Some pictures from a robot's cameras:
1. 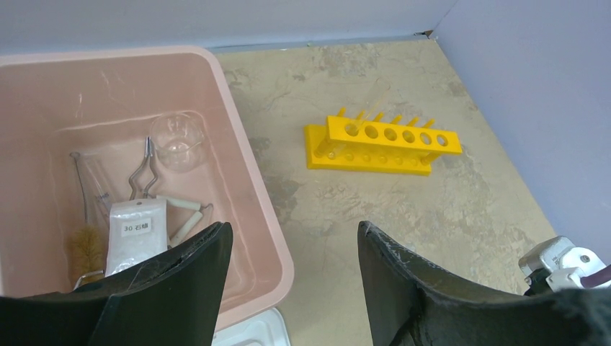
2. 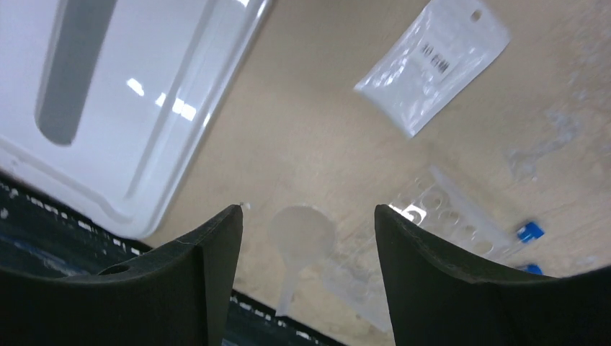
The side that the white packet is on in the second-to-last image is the left.
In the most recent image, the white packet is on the right.
